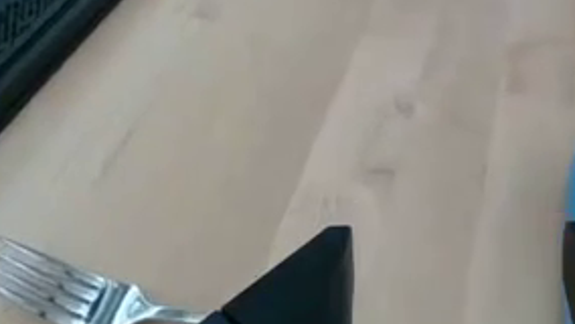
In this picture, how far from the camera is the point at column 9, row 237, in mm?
~326 mm
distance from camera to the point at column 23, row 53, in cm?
~39.4 cm
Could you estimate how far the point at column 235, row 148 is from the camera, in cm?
~36.1 cm
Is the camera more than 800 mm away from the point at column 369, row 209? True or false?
false
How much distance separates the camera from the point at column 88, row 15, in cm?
~42.7 cm
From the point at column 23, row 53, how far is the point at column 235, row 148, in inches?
~5.4 in
